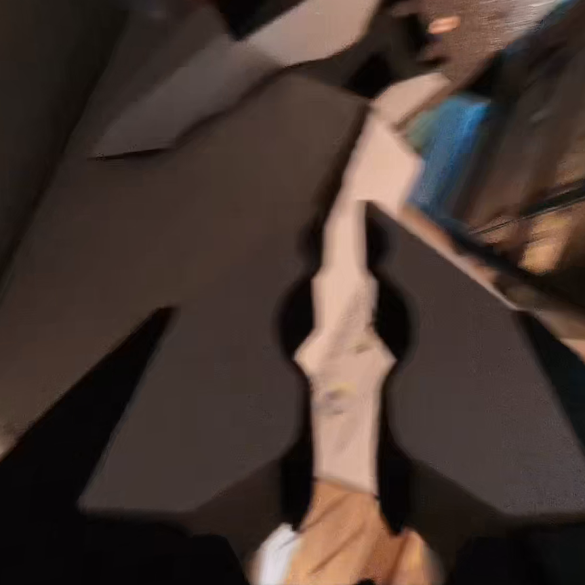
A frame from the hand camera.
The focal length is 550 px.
The distance from the mailer box located at (187, 222) to point (428, 16) is 10 centimetres.
Along the depth axis, point (428, 16) lies beyond point (239, 487) by 9 centimetres.
Between point (343, 480) and point (258, 219), the one lying at greater depth is point (343, 480).
Comparing how far point (193, 533) and point (149, 171) are from the camera, the nearer is point (193, 533).
The mailer box located at (187, 222) is at a depth of 17 centimetres.
